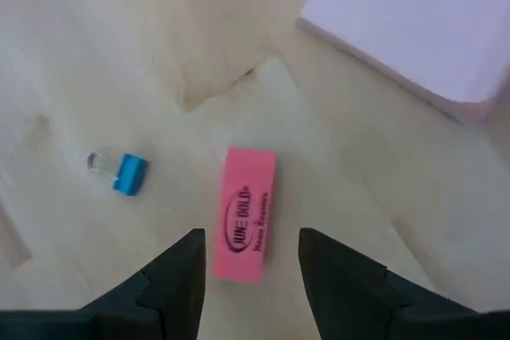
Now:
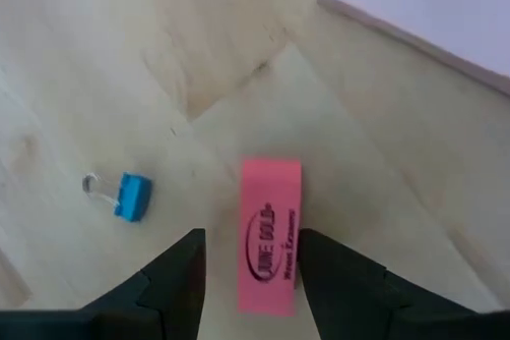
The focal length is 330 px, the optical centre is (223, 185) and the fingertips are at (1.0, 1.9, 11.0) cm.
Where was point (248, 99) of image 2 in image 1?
[235, 99]
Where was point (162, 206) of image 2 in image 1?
[155, 183]
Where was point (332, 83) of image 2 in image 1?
[306, 92]
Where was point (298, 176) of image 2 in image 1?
[272, 165]
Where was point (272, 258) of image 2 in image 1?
[246, 232]
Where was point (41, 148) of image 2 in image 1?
[52, 127]
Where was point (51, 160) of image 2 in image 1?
[60, 138]
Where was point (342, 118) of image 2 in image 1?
[311, 121]
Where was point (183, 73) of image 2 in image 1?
[181, 74]
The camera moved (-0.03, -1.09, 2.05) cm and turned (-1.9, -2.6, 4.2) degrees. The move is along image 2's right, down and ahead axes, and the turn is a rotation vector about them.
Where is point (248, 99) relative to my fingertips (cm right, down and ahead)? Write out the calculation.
In image 1: (235, 99)
Lens distortion: small
Corrected for the turn = (235, 99) rotated by (1.9, 2.6, -4.2) degrees = (243, 86)
Disparity in y = 86 − 99 = -13 px
Pixels from centre = 86 − 185 = -99 px
Depth = (focal length × move down − pixels from centre × move ahead) ÷ disparity = (330 × (-1.09) − (-99) × 2.05) ÷ (-13) = (-359.7 − (-202.95)) ÷ (-13) = -156.75 ÷ (-13) = 12.1 cm
Right of the camera = (x − centre x) × depth ÷ focal length = (248 − 223) × 12.1 ÷ 330 = 0.9 cm
Down from the camera = (y − centre y) × depth ÷ focal length = (99 − 185) × 12.1 ÷ 330 = -3.2 cm
From the fingertips = (right, down, depth) − fingertips = (0.9, -3.2, 12.1) − (1.0, 1.9, 11.0) = (-0.1, -5.1, 1.1) cm
Between the fingers? no
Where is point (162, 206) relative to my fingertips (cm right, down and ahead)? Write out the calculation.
In image 1: (155, 183)
Lens distortion: small
Corrected for the turn = (155, 183) rotated by (1.9, 2.6, -4.2) degrees = (170, 177)
Disparity in y = 177 − 206 = -29 px
Pixels from centre = 177 − 185 = -8 px
Depth = (focal length × move down − pixels from centre × move ahead) ÷ disparity = (330 × (-1.09) − (-8) × 2.05) ÷ (-29) = (-359.7 − (-16.4)) ÷ (-29) = -343.3 ÷ (-29) = 11.8 cm
Right of the camera = (x − centre x) × depth ÷ focal length = (162 − 223) × 11.8 ÷ 330 = -2.2 cm
Down from the camera = (y − centre y) × depth ÷ focal length = (206 − 185) × 11.8 ÷ 330 = 0.8 cm
From the fingertips = (right, down, depth) − fingertips = (-2.2, 0.8, 11.8) − (1.0, 1.9, 11.0) = (-3.2, -1.1, 0.8) cm
Between the fingers? maybe
